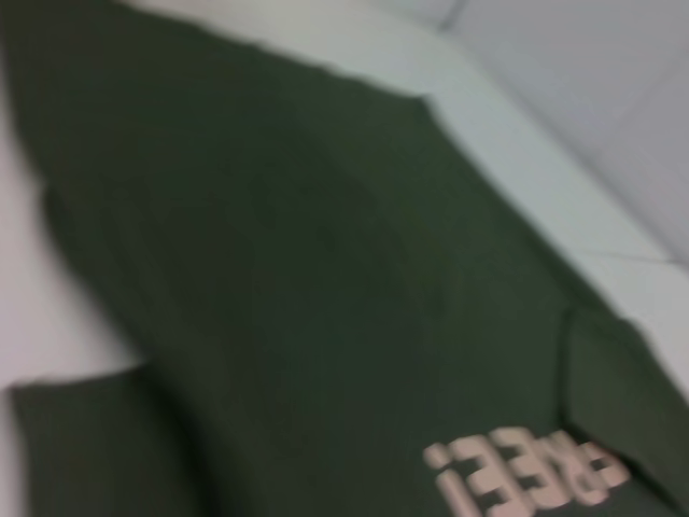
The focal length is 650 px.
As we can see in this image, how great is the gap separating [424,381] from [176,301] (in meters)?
0.16

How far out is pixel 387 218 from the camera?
0.54 metres

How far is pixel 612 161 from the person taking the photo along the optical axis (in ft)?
3.22

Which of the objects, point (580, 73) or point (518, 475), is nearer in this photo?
point (518, 475)

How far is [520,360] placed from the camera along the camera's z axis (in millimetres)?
486

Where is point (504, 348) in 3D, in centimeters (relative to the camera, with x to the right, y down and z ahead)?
(12.4, 6.4, 48.7)

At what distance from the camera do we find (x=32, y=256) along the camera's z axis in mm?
322

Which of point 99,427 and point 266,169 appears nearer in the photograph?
point 99,427

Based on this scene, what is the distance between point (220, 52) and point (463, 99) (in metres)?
0.42

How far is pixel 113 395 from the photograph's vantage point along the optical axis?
0.29 metres

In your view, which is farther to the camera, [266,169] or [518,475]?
[266,169]

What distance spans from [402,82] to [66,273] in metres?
0.60

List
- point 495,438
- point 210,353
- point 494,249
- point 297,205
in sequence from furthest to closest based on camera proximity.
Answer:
point 494,249, point 297,205, point 495,438, point 210,353

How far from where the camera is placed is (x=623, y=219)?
90.4 centimetres

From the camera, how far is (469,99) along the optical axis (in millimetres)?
938

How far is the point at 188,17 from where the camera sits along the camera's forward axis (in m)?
0.63

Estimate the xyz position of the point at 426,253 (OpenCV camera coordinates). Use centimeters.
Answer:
(7.3, -0.7, 53.3)

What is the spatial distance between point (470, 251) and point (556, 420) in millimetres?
176

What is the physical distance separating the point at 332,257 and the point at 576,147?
0.70 metres

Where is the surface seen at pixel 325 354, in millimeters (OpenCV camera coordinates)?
(-7, 54, 378)

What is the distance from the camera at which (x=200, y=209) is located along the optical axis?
419 mm

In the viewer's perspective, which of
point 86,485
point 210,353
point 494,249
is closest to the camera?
point 86,485

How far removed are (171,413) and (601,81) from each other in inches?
35.78
